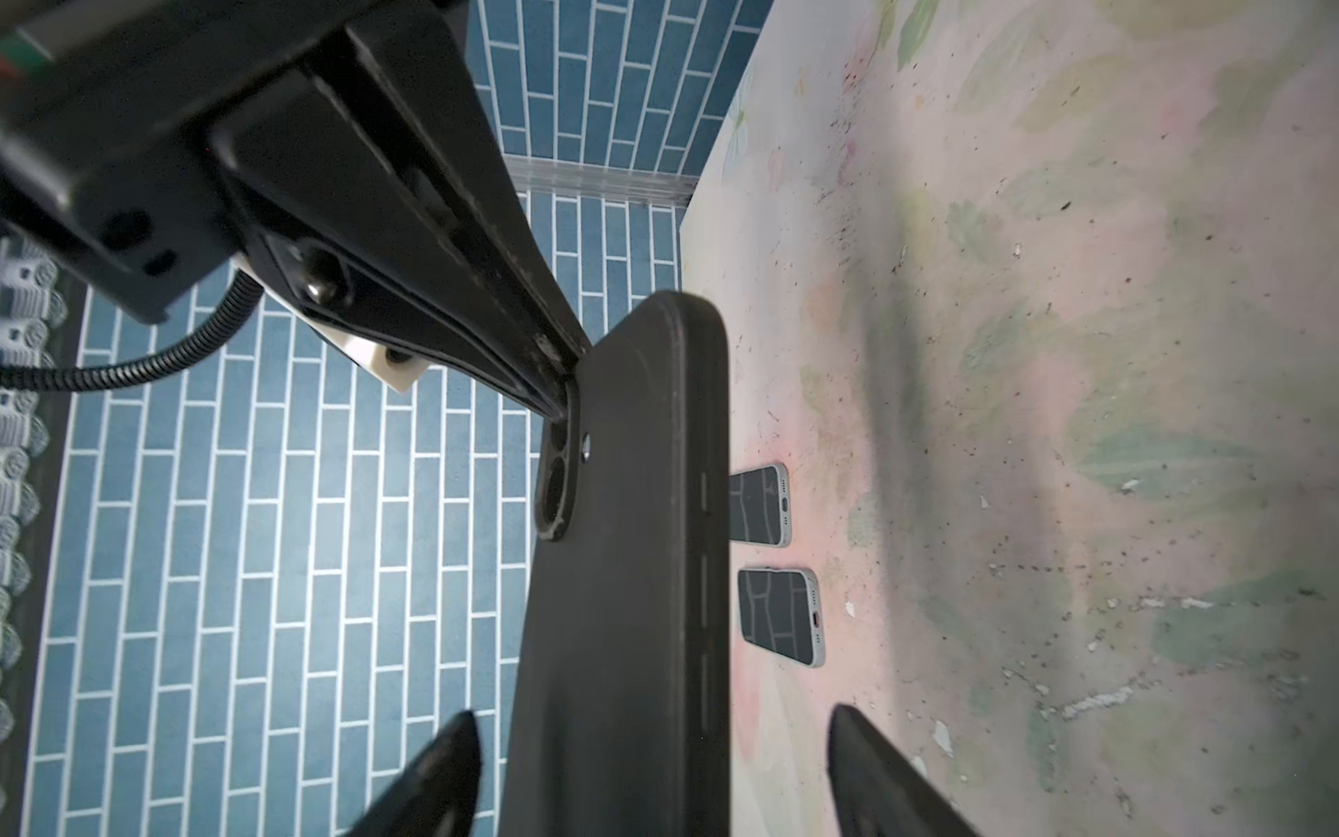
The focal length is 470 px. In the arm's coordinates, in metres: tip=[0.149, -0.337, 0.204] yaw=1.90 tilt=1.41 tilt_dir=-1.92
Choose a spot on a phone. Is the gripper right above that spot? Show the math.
Phone: pixel (778, 594)
Where the gripper would land: (1313, 678)
Offset right in the picture: about -0.314 m
Offset up in the picture: about 0.002 m
Picture right, in the arm's axes = (cos(yaw), sin(yaw)) = (cos(1.90), sin(1.90)) = (-0.323, 0.946)
Picture up, in the arm's axes = (-sin(yaw), cos(yaw)) = (-0.946, -0.323)
Move = offset right * picture right + offset up * picture up = -0.314 * (-0.323, 0.946) + 0.002 * (-0.946, -0.323) = (0.100, -0.298) m
Goal = tip + move = (0.149, -0.337) + (0.100, -0.298) = (0.249, -0.635) m
Length of the move = sqrt(0.100^2 + (-0.298)^2) = 0.314 m
Lined up (within 0.02 m)? 0.314 >= 0.02, so no
